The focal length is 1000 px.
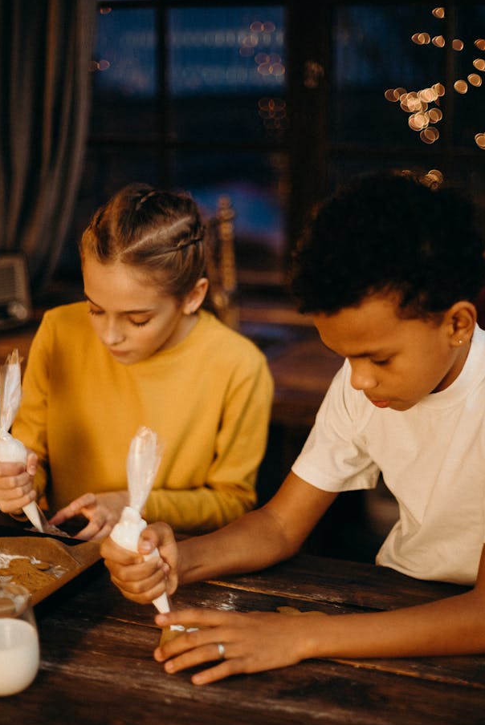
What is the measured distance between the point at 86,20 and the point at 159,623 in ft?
8.11

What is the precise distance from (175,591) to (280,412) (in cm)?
114

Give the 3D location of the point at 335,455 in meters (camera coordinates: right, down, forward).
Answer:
(0.15, 0.15, 1.64)

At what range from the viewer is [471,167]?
3.12 metres

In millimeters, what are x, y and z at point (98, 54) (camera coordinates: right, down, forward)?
(-518, -1108, 3628)

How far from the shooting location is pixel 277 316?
3.28 meters

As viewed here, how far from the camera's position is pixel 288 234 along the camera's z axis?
10.9 ft

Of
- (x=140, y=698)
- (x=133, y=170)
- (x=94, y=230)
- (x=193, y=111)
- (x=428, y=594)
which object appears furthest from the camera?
(x=193, y=111)

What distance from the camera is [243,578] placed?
1526 mm

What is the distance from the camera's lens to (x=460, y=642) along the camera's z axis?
51.0 inches

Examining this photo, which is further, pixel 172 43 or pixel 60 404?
pixel 172 43

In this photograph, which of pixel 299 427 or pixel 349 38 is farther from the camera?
pixel 349 38

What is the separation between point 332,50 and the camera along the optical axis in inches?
128

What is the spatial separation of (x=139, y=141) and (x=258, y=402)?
5.92ft

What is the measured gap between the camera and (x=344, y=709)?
1.18 meters

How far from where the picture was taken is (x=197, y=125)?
28.7ft

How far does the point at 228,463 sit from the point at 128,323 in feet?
1.16

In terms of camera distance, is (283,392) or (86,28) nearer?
(283,392)

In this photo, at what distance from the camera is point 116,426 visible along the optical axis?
2.02m

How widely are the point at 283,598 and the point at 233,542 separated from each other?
12 centimetres

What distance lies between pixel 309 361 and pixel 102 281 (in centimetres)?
115

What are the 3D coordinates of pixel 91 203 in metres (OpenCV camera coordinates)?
(-0.59, -0.63, 3.95)

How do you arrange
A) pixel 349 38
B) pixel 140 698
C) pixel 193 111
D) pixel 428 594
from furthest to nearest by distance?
1. pixel 193 111
2. pixel 349 38
3. pixel 428 594
4. pixel 140 698
